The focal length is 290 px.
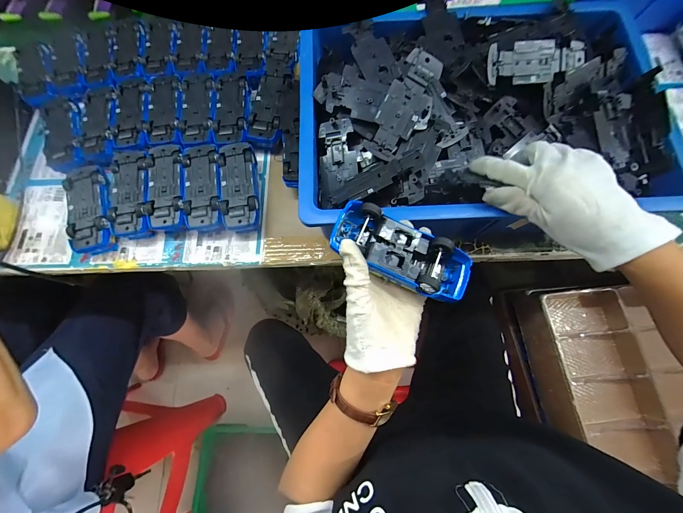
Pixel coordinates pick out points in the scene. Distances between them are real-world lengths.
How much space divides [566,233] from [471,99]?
201 millimetres

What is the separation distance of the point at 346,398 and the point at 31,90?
2.313 ft

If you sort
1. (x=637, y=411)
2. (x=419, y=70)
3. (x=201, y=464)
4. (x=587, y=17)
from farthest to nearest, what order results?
(x=201, y=464) > (x=637, y=411) > (x=587, y=17) > (x=419, y=70)

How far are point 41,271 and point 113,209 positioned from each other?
0.145 metres

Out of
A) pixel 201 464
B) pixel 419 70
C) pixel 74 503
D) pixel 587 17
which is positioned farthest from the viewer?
pixel 201 464

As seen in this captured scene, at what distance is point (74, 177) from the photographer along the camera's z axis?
0.422m

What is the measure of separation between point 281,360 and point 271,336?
58 millimetres

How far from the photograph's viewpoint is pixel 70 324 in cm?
59.0

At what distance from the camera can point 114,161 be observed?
0.428 metres

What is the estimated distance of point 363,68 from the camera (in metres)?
0.375

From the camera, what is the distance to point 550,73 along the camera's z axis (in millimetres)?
370

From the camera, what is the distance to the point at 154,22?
20.48 inches

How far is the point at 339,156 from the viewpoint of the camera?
1.193 ft

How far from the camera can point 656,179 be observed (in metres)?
0.346

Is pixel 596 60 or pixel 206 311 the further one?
pixel 206 311

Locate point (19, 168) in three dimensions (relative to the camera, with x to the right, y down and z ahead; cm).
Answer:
(-53.1, -14.5, 47.7)

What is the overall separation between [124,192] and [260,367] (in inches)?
16.60

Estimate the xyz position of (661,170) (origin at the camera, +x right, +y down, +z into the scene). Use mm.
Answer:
(380, -102, 343)

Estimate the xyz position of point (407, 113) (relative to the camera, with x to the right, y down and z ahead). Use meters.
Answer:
(0.079, -0.171, 0.348)

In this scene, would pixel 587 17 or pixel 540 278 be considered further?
pixel 540 278

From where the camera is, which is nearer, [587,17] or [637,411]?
[587,17]

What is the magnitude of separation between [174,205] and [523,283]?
48.80 inches

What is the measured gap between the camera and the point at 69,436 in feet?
1.596
